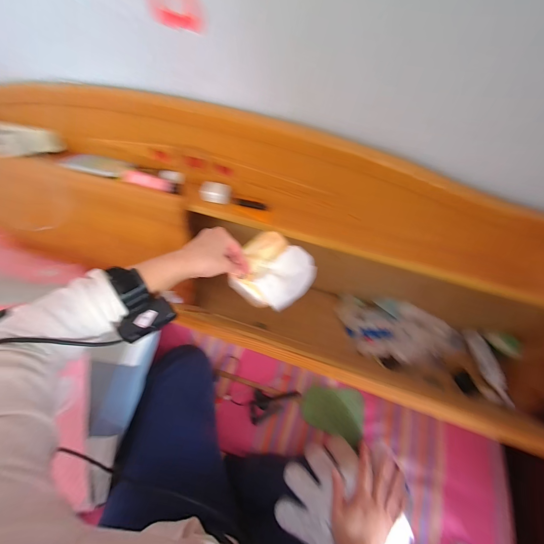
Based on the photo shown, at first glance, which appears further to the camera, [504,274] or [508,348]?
[508,348]

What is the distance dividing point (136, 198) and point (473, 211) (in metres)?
0.854

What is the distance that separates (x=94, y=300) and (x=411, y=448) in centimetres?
72.1

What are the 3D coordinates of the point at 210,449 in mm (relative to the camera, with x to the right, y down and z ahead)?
(-129, 373, 545)

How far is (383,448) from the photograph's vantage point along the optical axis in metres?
0.520

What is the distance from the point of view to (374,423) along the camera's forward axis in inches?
25.30

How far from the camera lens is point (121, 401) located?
1.711 ft

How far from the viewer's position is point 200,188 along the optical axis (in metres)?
0.589

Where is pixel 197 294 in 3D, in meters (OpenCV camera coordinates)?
(-0.239, 0.073, 0.839)

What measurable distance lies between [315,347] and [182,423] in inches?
17.28

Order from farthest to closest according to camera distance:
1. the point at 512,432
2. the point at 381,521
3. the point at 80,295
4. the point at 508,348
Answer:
the point at 508,348 > the point at 512,432 > the point at 381,521 > the point at 80,295

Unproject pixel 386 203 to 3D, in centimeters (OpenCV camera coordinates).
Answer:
(33.5, -20.1, 75.8)

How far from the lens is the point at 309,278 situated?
521 mm

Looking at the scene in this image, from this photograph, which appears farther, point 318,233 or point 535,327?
point 318,233

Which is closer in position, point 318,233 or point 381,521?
point 381,521

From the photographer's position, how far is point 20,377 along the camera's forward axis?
24.4cm

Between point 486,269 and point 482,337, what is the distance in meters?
0.237

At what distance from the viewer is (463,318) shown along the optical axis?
77.4cm

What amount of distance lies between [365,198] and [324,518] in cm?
76.0

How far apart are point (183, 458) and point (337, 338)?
49.2 centimetres

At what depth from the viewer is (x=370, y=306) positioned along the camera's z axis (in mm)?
805

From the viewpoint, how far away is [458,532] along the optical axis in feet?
1.747

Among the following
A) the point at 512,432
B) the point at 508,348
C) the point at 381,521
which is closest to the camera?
the point at 381,521
